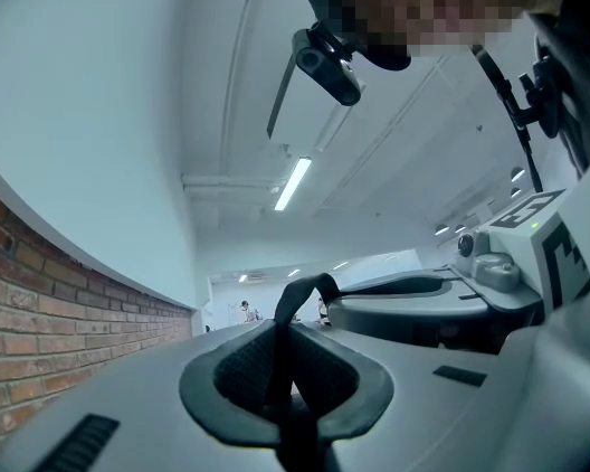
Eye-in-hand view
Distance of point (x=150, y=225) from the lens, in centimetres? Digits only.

82

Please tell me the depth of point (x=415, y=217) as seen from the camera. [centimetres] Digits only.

485

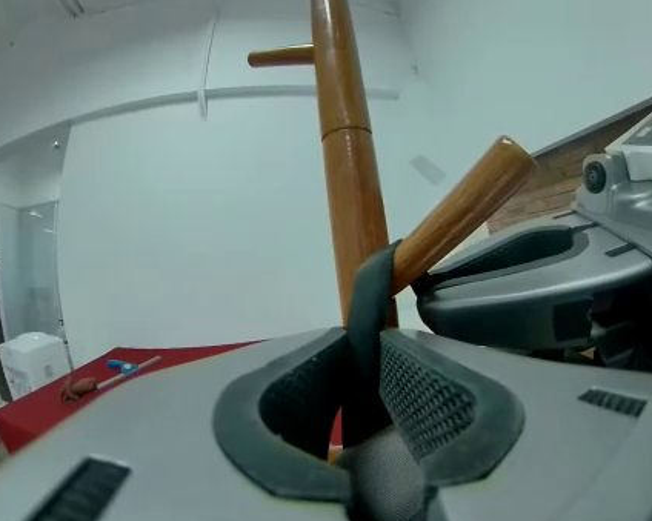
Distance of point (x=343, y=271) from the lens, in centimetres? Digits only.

13

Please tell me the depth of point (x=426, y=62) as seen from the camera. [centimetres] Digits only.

106

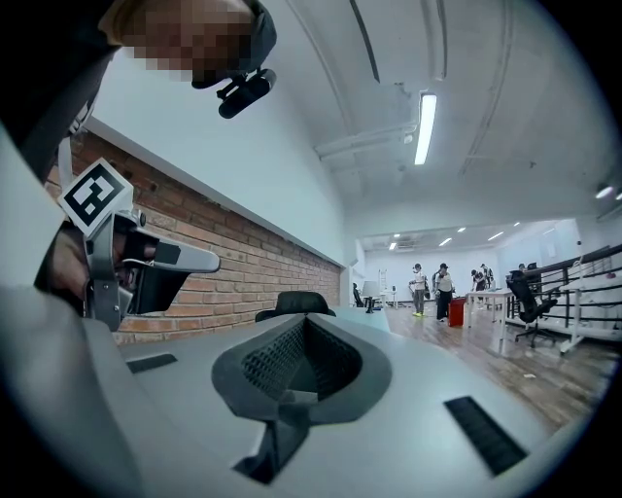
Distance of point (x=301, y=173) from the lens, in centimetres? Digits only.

132

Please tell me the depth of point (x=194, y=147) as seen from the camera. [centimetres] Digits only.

44

